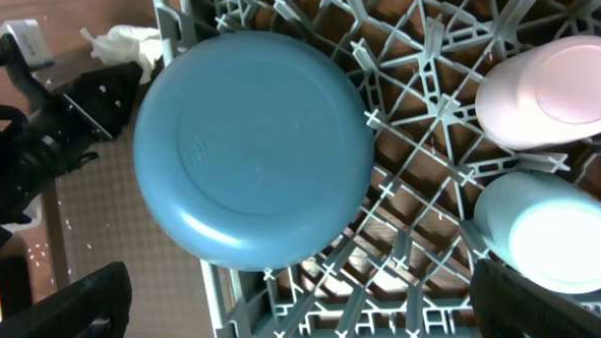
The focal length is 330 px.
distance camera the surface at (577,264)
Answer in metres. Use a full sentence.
Seen from the camera, the surface at (577,264) lies at a depth of 0.187 metres.
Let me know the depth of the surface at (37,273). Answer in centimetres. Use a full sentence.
From where the picture was taken, the surface at (37,273) is about 50.7 centimetres away.
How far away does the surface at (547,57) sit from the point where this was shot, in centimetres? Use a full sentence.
Measured from the camera, the surface at (547,57) is 18.5 centimetres away.
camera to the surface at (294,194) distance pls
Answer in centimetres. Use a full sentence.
The surface at (294,194) has a depth from the camera of 23.8 centimetres.
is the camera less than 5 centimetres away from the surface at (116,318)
No.
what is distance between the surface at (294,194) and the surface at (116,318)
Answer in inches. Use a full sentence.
The real-world distance between the surface at (294,194) and the surface at (116,318) is approximately 6.3 inches.
